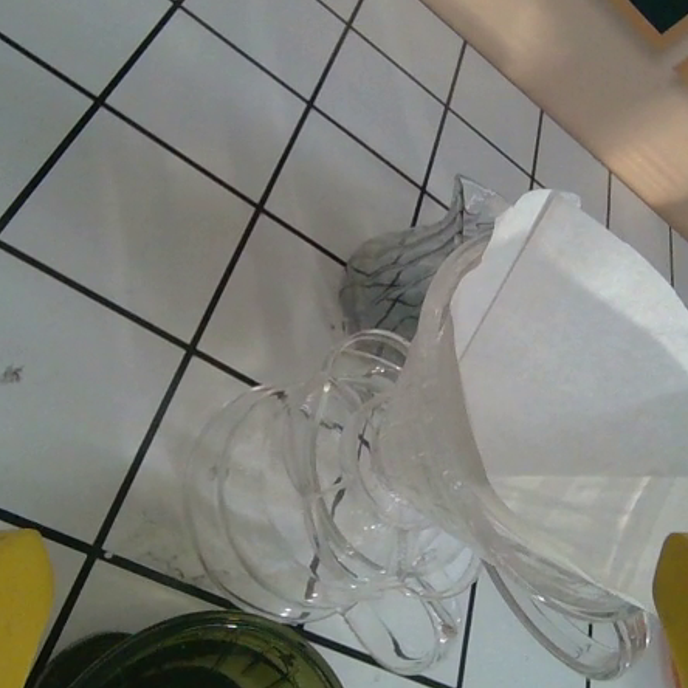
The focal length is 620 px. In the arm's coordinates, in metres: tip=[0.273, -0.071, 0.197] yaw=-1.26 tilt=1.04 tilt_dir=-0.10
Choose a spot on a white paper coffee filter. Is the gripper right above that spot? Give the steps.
White paper coffee filter: at (595, 366)
Where the gripper would land: (73, 600)
Gap right in the picture ≈ 0.101 m
Gap up in the picture ≈ 0.062 m
Picture right, in the arm's axes = (cos(yaw), sin(yaw)) = (cos(-1.26), sin(-1.26)) = (0.306, -0.952)
Picture up, in the arm's axes = (-sin(yaw), cos(yaw)) = (0.952, 0.306)
Move = gap right * picture right + gap up * picture up = 0.101 * (0.306, -0.952) + 0.062 * (0.952, 0.306) = (0.090, -0.077) m
New position = tip + move = (0.273, -0.071) + (0.090, -0.077) = (0.363, -0.148) m
Length of the move = sqrt(0.090^2 + (-0.077)^2) = 0.118 m
Lined up (within 0.02 m)? 0.118 >= 0.02, so no
